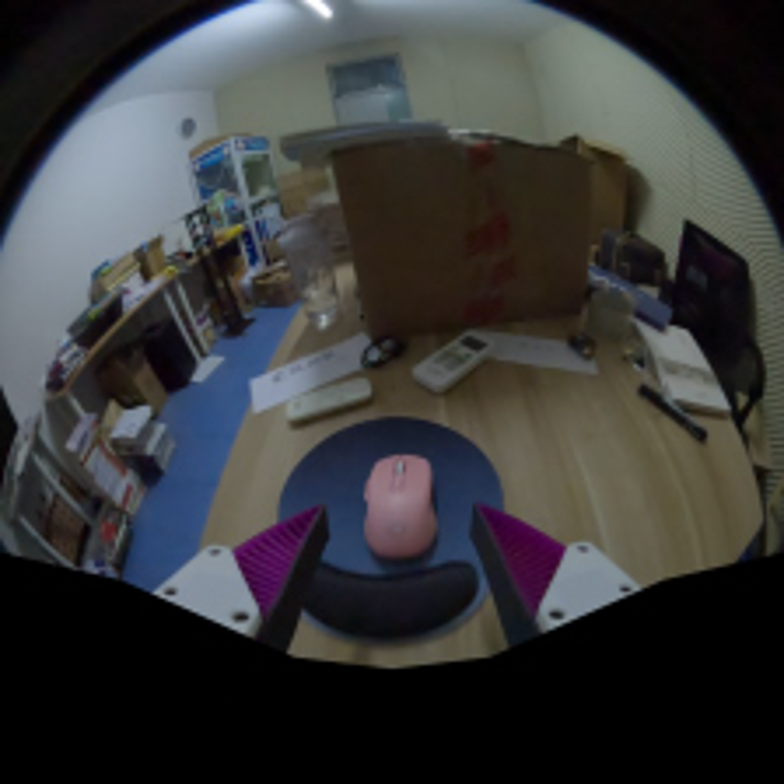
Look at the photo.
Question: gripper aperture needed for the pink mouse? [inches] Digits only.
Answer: 2.1

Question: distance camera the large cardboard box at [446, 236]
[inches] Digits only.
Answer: 15.4

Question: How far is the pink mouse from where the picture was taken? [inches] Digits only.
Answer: 10.1

